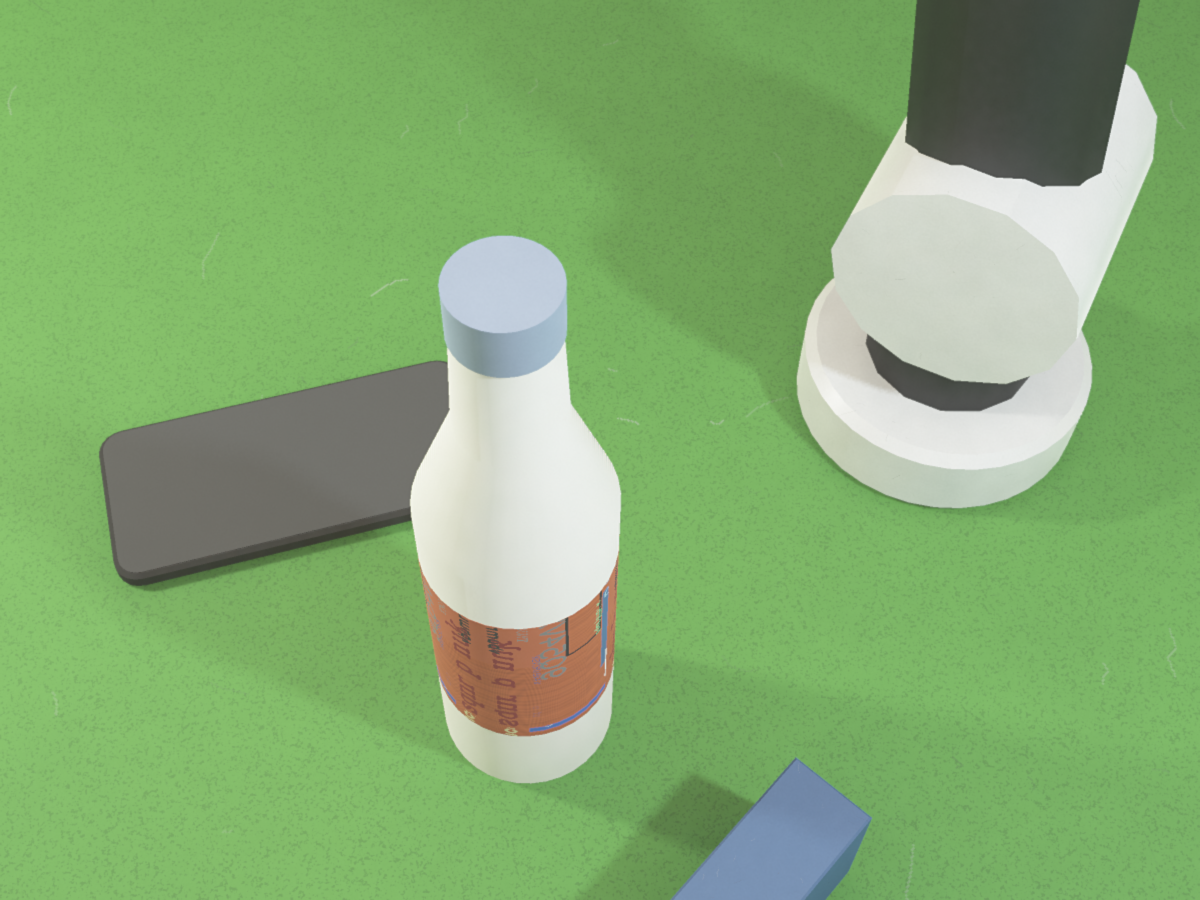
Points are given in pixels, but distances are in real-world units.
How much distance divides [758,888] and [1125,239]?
1.208 ft

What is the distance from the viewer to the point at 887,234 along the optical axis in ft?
1.640

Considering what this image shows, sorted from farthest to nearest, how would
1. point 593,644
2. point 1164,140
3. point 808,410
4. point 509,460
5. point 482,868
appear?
point 1164,140, point 808,410, point 482,868, point 593,644, point 509,460

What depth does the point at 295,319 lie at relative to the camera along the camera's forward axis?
64.4 cm

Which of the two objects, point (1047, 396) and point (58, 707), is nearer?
point (58, 707)

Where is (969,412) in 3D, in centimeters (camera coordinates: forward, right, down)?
(57.7, 14.1, -1.4)

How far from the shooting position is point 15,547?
57.9 cm

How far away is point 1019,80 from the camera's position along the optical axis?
448 millimetres

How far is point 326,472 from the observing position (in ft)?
1.936

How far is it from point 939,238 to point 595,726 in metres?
0.200

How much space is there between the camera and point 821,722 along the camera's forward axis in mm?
542

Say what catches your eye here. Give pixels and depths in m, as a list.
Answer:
- bottle (517, 524): 0.400 m

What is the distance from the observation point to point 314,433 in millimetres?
601

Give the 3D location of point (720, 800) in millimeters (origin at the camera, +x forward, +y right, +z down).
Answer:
(525, 42, 122)

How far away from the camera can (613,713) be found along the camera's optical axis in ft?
1.781

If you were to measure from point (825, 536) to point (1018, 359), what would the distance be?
4.35 inches

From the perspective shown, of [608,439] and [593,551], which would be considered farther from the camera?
[608,439]
